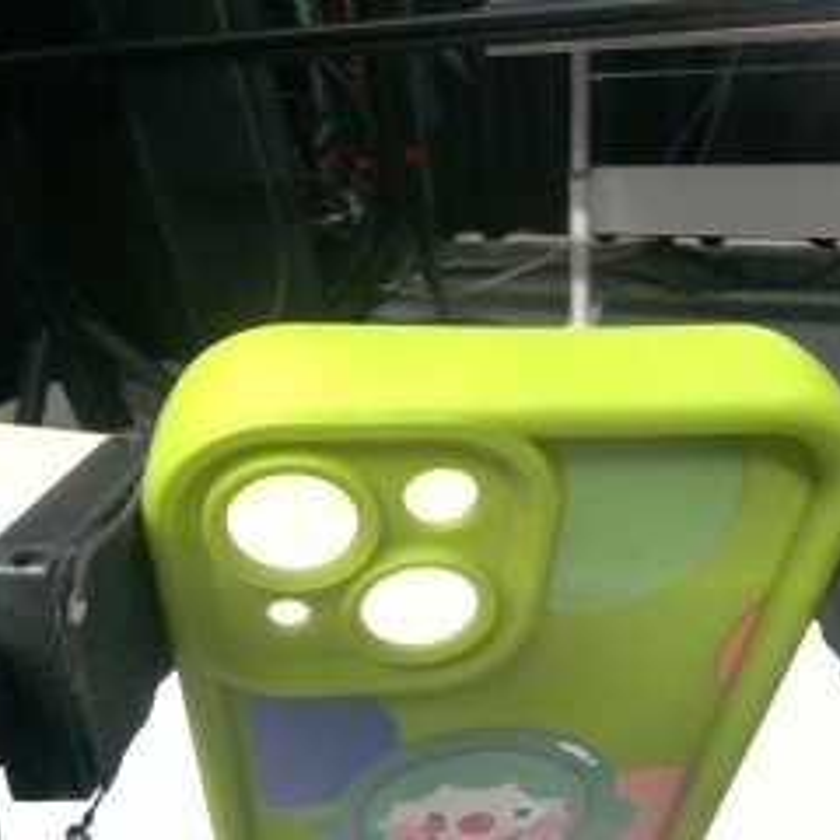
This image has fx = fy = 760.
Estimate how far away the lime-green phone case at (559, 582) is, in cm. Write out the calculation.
Real size ≈ 7.0 cm
Edge pixels: (159, 582), (827, 582)
Size in pixels = 827 - 159 = 668 px
Depth = focal length * real size / size in pixels = 760 * 7.0 / 668 = 8.0 cm
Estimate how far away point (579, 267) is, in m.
1.71
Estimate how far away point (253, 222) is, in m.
1.54
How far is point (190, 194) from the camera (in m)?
1.48
